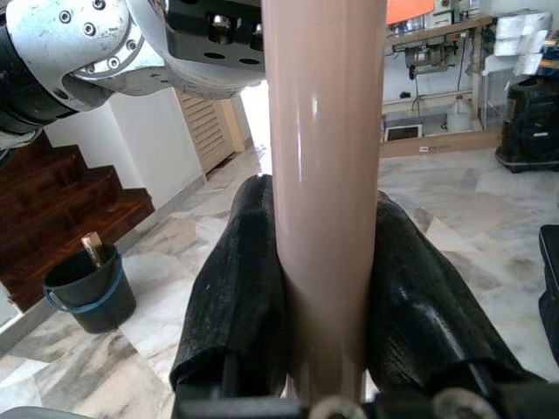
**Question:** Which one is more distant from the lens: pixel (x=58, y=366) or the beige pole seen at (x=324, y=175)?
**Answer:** pixel (x=58, y=366)

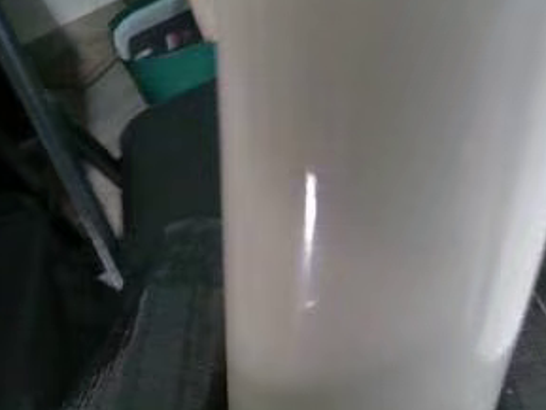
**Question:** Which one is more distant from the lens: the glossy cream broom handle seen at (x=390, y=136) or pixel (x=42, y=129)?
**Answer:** pixel (x=42, y=129)

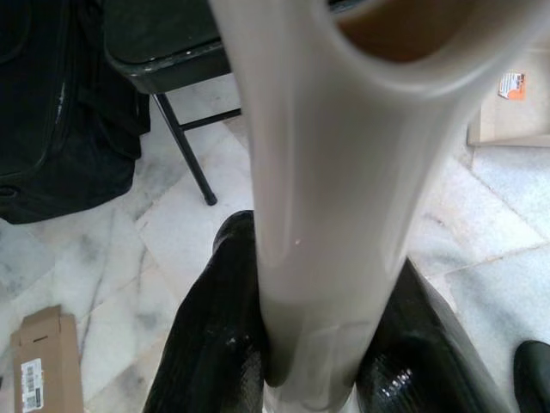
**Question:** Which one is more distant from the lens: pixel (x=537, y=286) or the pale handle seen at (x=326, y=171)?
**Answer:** pixel (x=537, y=286)

